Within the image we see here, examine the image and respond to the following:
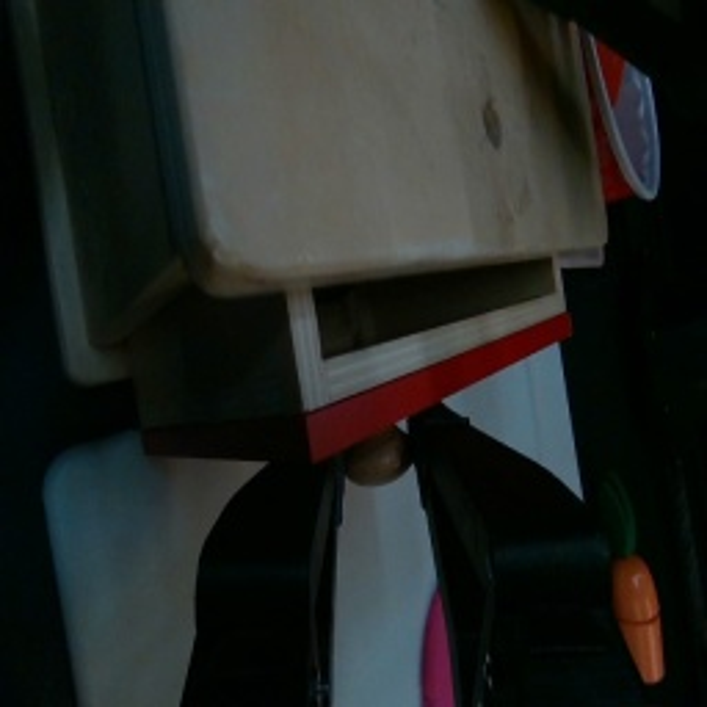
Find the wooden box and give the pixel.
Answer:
(332,142)

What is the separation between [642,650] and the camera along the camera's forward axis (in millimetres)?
315

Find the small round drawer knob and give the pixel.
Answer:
(368, 462)
